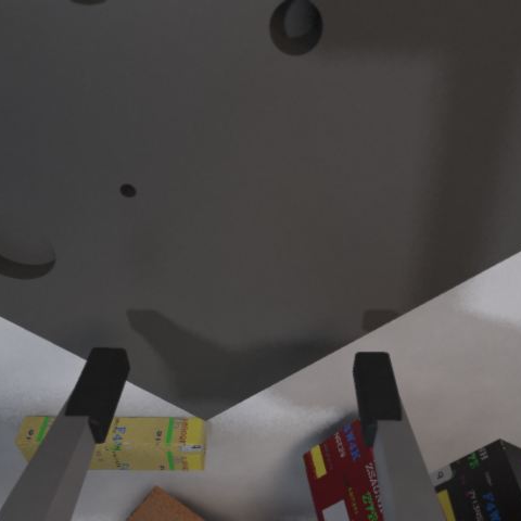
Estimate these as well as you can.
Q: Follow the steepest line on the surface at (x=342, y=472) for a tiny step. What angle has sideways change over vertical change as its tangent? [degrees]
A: 14
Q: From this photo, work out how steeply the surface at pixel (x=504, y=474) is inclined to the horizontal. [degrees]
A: 90
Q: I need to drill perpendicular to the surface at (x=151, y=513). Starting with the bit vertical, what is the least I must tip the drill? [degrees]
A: 24
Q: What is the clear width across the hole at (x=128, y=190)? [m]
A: 0.004
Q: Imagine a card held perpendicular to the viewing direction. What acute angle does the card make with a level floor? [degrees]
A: 41
